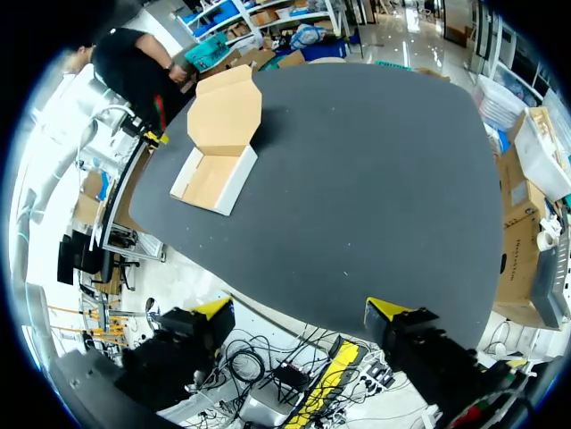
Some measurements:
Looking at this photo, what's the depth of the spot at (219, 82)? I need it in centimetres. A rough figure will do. The depth is 30 cm.
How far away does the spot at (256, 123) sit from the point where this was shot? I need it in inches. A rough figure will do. 12 in or so.
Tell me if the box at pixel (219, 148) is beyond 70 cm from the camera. No
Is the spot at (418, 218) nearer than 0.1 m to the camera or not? No
